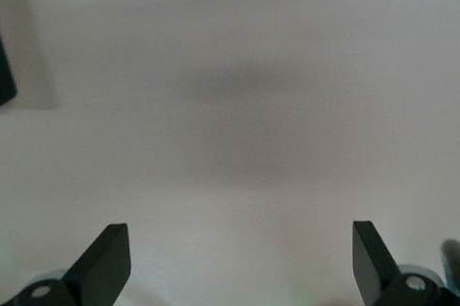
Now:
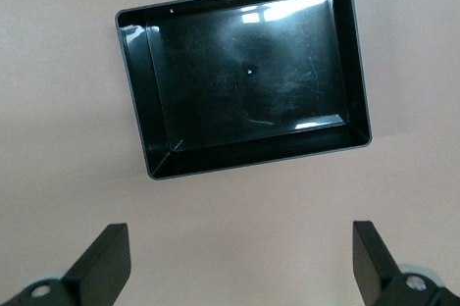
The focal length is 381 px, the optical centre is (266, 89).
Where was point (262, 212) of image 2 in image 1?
[324, 194]
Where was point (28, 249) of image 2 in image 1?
[80, 203]
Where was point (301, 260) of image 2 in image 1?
hidden
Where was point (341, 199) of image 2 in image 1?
[423, 190]
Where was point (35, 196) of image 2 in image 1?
[80, 155]
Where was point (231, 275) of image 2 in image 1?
[286, 251]
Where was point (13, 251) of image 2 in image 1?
[66, 203]
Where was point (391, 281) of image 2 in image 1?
on the gripper
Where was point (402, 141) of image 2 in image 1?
out of view
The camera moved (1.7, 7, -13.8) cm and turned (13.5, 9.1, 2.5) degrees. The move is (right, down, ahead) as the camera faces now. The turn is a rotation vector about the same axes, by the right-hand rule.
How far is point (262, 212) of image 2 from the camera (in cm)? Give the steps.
Match in image 1: (324, 194)
Lens distortion: small
With the camera's turn undone = (324, 194) rotated by (-13.5, -9.1, -2.5) degrees = (272, 296)
Shift in y = 296 - 212 = 84 px
Pixels from centre = 296 - 89 = 207 px
Depth = (focal length · move down - pixels from centre · move ahead) / shift = (381 · 7 - 207 · (-13.8)) / 84 = (2667 - (-2856.6)) / 84 = 5523.6 / 84 = 65.8 cm
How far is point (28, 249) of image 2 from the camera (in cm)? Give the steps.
Match in image 1: (80, 203)
Lens distortion: small
With the camera's turn undone = (80, 203) rotated by (-13.5, -9.1, -2.5) degrees = (-22, 342)
Shift in y = 342 - 249 = 93 px
Pixels from centre = 342 - 89 = 253 px
Depth = (focal length · move down - pixels from centre · move ahead) / shift = (381 · 7 - 253 · (-13.8)) / 93 = (2667 - (-3491.4)) / 93 = 6158.4 / 93 = 66.2 cm
